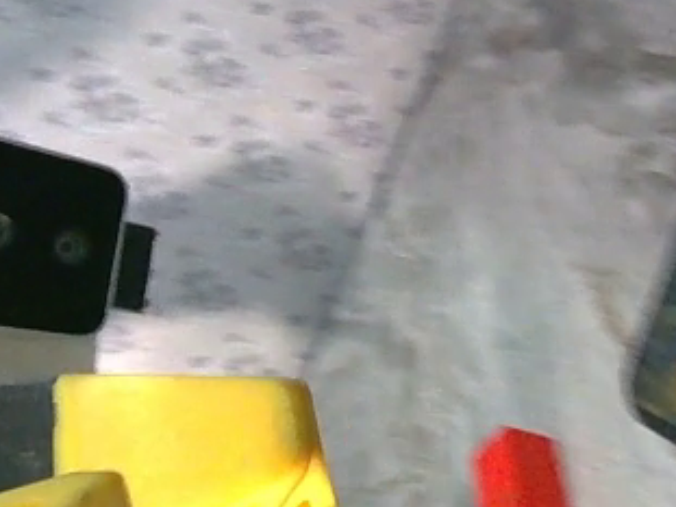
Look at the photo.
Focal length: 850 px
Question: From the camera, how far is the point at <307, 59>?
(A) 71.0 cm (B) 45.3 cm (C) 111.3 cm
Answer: (A)

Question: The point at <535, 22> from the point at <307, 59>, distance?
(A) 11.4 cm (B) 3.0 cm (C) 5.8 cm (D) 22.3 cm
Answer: (D)

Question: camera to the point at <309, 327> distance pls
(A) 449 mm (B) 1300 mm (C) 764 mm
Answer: (C)

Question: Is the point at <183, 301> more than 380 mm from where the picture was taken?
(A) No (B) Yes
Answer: (B)

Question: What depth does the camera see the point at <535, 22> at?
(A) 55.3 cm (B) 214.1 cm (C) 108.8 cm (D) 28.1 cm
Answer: (A)

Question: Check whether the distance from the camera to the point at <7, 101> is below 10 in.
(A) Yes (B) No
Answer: (B)

